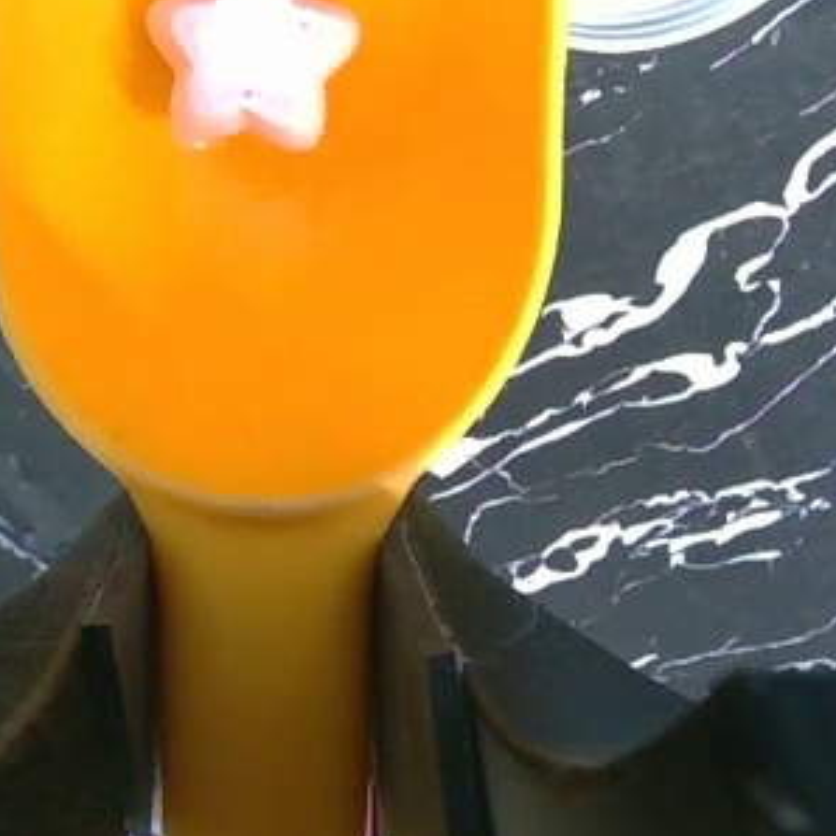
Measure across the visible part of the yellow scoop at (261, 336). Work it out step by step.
Real size ≈ 5.2 cm
Opposite edges: (9, 336), (523, 336)
Apparent size = 523 − 9 = 514 px
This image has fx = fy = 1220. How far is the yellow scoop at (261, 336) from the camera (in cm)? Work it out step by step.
Distance = focal length × real size ÷ apparent size = 1220 × 5.2 ÷ 514 = 12.3 cm
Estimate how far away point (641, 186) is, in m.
0.291
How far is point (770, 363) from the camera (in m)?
0.346
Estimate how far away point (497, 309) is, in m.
0.125
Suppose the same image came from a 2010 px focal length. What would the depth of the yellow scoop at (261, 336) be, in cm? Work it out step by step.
Distance = focal length × real size ÷ apparent size = 2010 × 5.2 ÷ 514 = 20.3 cm
